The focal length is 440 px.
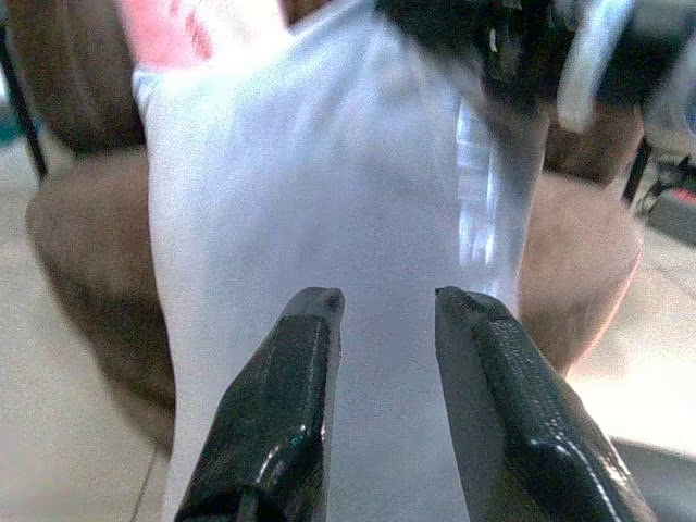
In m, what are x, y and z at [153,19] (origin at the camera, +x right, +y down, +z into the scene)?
(-0.224, -0.274, 0.493)

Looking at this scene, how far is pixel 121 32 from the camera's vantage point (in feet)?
1.785

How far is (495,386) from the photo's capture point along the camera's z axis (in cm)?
6.3

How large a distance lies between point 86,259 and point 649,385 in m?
0.921

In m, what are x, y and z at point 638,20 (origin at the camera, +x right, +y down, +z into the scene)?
(0.112, -0.095, 0.172)

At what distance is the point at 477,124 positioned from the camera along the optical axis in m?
0.222

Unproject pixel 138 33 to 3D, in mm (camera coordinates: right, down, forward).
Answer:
(-245, -263, 502)

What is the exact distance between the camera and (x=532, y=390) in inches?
2.41

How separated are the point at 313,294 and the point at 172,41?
0.516m

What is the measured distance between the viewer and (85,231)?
1.387 ft

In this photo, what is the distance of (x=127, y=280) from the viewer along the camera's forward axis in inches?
15.57

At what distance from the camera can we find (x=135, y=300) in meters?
0.403

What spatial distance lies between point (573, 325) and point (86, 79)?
25.40 inches

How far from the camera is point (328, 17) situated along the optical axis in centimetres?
23.4

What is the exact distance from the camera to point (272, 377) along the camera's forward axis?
0.214 ft
